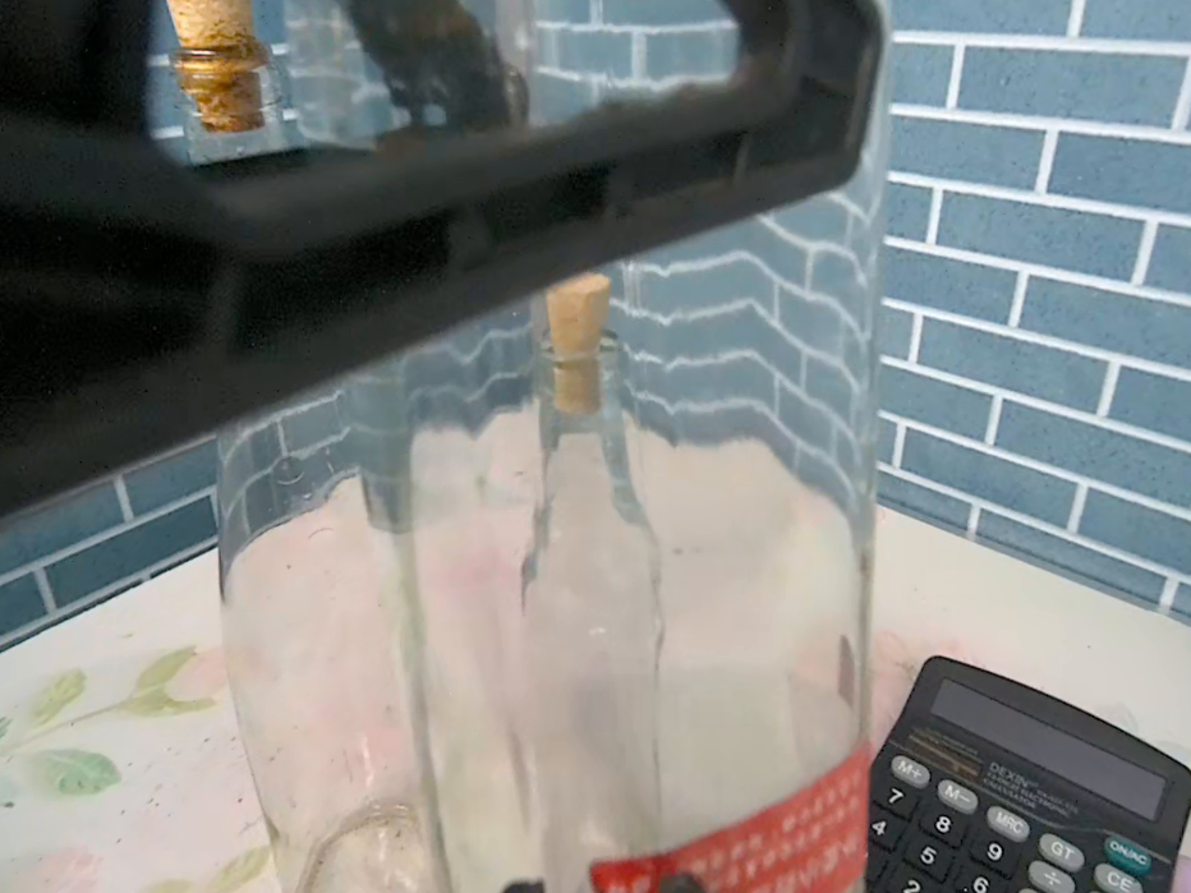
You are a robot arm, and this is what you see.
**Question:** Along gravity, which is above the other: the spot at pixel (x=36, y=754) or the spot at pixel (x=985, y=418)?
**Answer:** The spot at pixel (x=985, y=418)

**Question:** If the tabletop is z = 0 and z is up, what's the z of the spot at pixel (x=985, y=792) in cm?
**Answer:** 2.8 centimetres

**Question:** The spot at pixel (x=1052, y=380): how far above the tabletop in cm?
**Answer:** 11.2 centimetres

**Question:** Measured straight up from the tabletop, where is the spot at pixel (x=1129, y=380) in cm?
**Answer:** 12.5 centimetres

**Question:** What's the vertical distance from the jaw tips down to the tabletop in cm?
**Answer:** 25.9 centimetres

